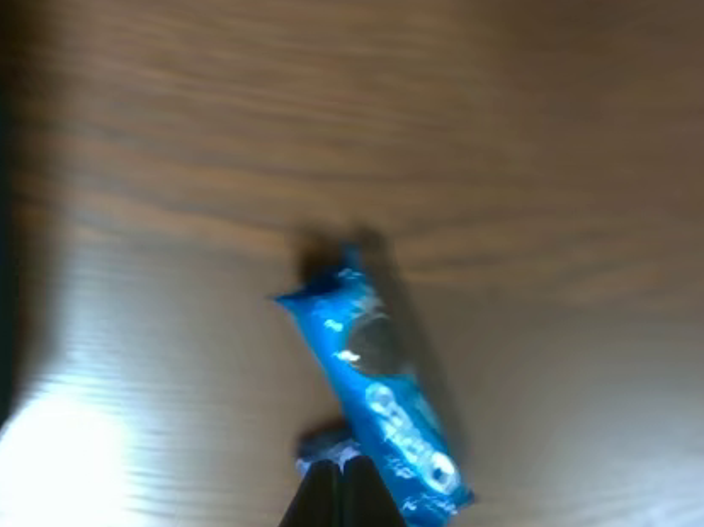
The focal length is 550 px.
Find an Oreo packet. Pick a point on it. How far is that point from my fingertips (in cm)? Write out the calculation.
Where the fingertips would meet: pixel (332, 499), depth ~ 9.5 cm
Oreo packet: pixel (335, 308), depth ~ 27.6 cm
Forward = object depth - fingertip depth = 27.6 - 9.5 = 18.1 cm
Right of the fingertips ~ 0.1 cm
Down from the fingertips ~ -2.9 cm
Total distance = sqrt(forward**2 + right**2 + down**2) = sqrt(18.1**2 + 0.1**2 + (-2.9)**2) = 18.3 cm
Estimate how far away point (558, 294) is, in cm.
34.3
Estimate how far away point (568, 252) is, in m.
0.336
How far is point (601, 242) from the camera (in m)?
0.338
